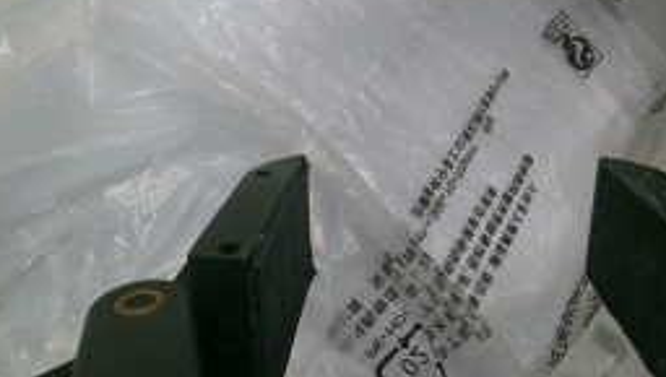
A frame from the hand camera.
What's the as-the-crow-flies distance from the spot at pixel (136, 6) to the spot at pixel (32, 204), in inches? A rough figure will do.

They're about 2 in apart.

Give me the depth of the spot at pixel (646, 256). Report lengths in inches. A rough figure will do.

Depth: 3 in.

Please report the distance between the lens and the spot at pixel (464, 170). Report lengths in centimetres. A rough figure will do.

15 cm from the camera.

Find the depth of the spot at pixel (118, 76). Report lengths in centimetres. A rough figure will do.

Somewhere near 12 cm.

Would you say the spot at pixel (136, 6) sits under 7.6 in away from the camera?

Yes.

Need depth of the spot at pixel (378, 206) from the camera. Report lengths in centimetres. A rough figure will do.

Approximately 14 cm.

